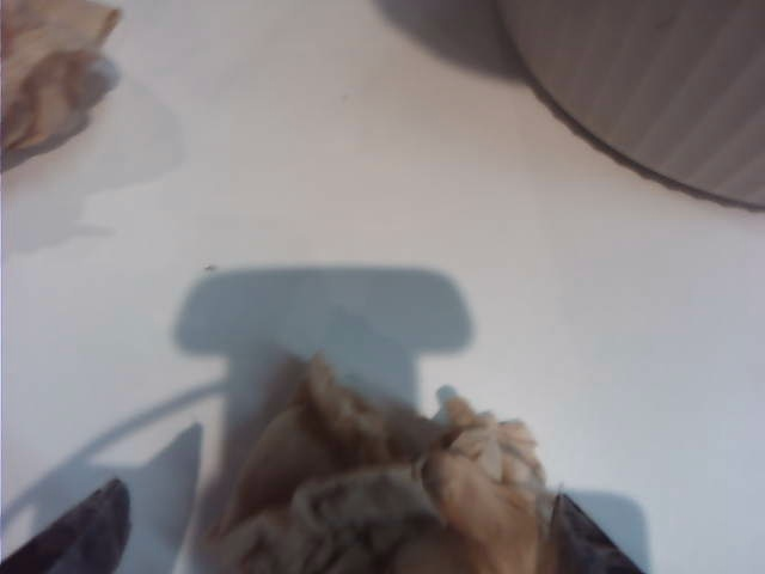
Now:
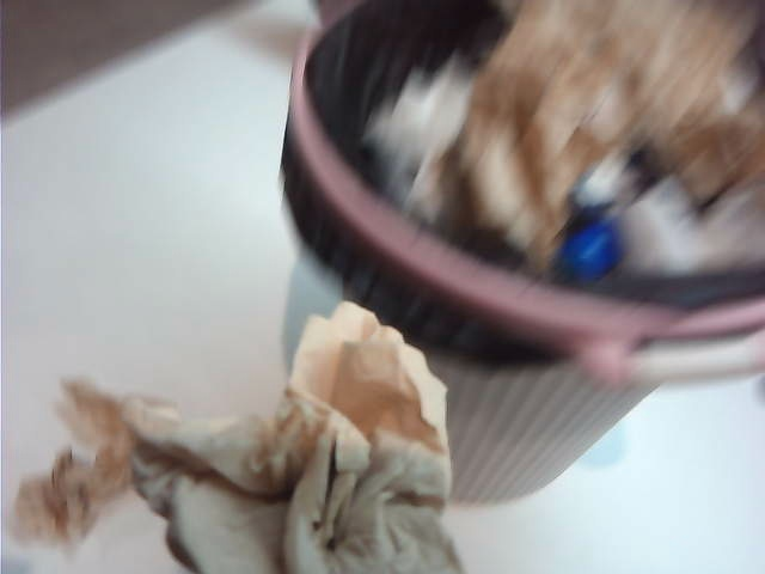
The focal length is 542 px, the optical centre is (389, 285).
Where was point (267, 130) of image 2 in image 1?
out of view
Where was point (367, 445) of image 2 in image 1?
moved
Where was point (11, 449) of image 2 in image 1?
out of view
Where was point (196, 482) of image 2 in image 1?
moved
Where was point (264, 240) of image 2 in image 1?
out of view
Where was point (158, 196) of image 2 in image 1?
out of view
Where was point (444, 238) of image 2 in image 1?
out of view
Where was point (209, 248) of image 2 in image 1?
out of view
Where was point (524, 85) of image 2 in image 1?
out of view
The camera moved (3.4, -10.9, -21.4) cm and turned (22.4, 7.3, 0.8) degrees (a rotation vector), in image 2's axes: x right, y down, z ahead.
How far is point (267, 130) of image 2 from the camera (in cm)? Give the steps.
In image 1: out of view, so can't triangulate
Depth by eye ≈ 63.3 cm
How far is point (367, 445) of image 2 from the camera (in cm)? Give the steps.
In image 1: it moved, so can't triangulate
Depth by eye ≈ 8.3 cm
